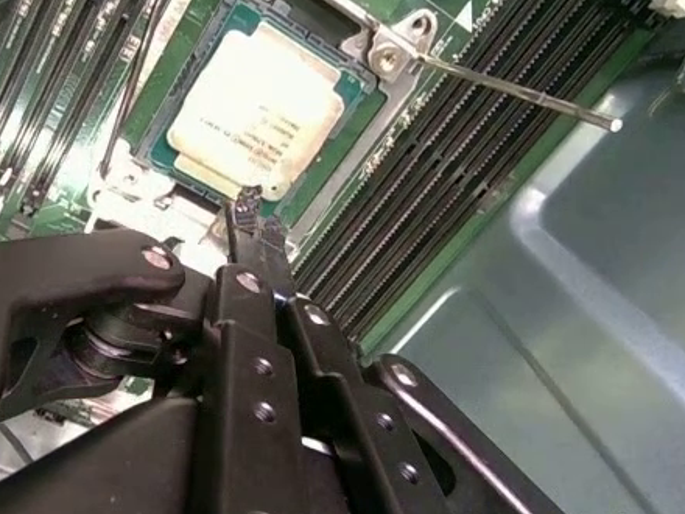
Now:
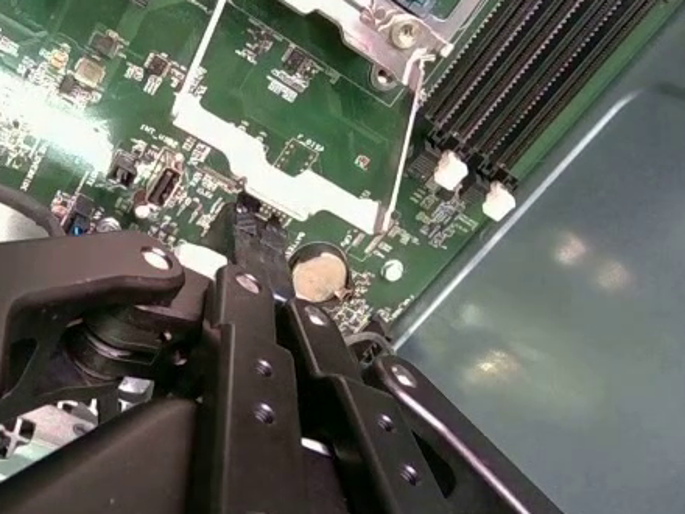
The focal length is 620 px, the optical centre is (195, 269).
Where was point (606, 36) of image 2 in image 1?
[432, 240]
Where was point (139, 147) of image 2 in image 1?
hidden
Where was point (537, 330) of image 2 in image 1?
hidden
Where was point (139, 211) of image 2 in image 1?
hidden
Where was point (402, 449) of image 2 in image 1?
on the gripper
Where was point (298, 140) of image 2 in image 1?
hidden
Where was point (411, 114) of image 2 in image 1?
hidden
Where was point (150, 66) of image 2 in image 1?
hidden
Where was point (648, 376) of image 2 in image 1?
out of view
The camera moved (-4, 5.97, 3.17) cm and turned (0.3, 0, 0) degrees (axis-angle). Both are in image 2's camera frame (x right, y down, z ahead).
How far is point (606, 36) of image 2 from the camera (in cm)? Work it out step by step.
In image 1: (432, 240)
Lens distortion: small
Without the rotation = (432, 240) rotated by (-0.3, 0, 0) degrees = (432, 243)
Disparity in y = 243 - 36 = 207 px
Pixels from centre = 243 - 269 = -26 px
Depth = (focal length * move down - pixels from centre * move ahead) / disparity = (620 * 5.97 - (-26) * 3.17) / 207 = (3701.4 - (-82.42)) / 207 = 3783.82 / 207 = 18.3 cm
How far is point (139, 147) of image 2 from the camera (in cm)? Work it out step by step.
In image 1: hidden, so can't triangulate
Estimated depth ≈ 19.5 cm
